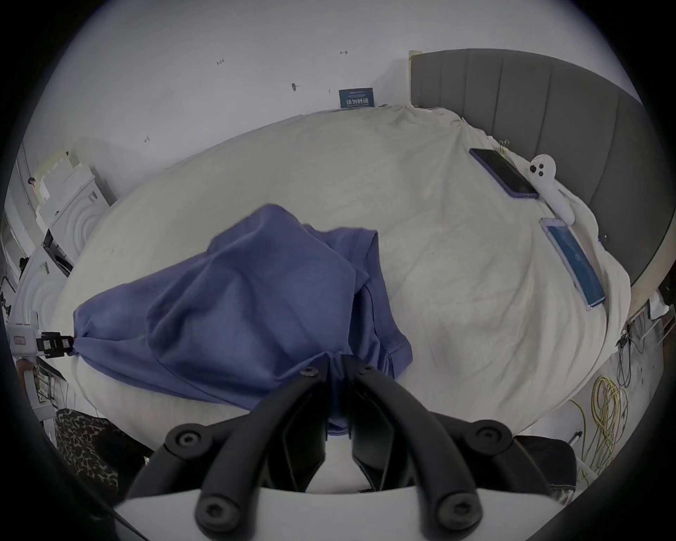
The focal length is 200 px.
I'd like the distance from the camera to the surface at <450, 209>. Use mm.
Approx. 223 millimeters.

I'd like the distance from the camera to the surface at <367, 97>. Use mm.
Approx. 786 millimeters.

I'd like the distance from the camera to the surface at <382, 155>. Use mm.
Approx. 323 millimeters.

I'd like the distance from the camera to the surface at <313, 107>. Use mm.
Approx. 816 millimeters.

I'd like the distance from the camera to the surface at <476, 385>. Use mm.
Approx. 114 millimeters.

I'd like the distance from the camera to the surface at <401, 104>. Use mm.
Approx. 817 millimeters.

